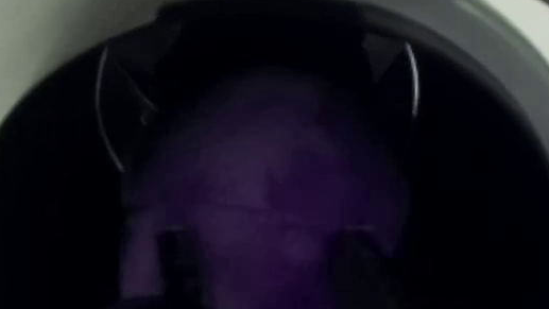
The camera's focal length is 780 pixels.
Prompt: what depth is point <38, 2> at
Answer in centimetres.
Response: roughly 21.3cm

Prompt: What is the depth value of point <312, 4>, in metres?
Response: roughly 0.127m

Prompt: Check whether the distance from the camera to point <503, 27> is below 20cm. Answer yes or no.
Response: yes

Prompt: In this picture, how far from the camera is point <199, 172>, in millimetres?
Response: roughly 161mm

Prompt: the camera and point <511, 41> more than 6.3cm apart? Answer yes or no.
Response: yes

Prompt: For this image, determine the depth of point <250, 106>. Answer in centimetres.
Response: roughly 16.9cm

